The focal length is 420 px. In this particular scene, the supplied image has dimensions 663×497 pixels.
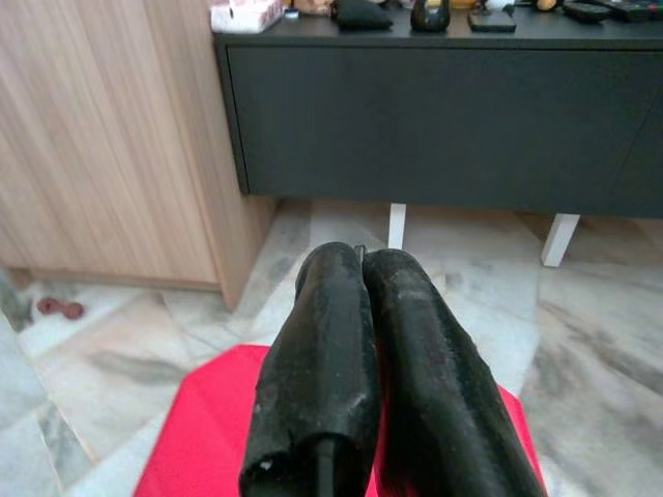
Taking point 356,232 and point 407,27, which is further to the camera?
point 356,232

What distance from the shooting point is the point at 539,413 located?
2.531ft

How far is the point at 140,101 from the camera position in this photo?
66.9 centimetres

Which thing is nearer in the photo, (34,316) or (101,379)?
(101,379)

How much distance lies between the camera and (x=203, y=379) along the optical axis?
33.6 cm

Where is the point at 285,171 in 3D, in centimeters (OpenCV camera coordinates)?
(-9.4, -15.3, 91.5)

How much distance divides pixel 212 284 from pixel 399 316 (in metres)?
0.908

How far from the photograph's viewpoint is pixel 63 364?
34.39 inches

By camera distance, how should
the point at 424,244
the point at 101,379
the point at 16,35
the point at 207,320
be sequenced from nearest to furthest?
the point at 16,35 < the point at 101,379 < the point at 207,320 < the point at 424,244

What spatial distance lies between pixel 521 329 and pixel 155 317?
0.824 metres

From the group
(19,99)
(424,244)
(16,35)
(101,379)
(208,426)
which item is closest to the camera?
(208,426)

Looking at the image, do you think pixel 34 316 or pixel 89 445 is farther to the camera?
pixel 34 316

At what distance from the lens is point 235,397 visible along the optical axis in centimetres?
32.4

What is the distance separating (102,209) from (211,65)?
1.169 feet

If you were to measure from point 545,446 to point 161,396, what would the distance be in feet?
2.333

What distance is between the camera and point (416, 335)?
63 millimetres

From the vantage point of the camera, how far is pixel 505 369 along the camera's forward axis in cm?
84.4

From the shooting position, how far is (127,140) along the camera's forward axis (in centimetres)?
72.0

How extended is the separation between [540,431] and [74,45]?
994mm

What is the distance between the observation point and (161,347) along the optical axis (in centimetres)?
89.9

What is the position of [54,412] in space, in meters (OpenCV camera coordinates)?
(-0.519, 0.325, 0.795)

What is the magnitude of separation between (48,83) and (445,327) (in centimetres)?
81.1

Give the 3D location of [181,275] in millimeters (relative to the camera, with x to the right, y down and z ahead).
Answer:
(-322, 75, 922)
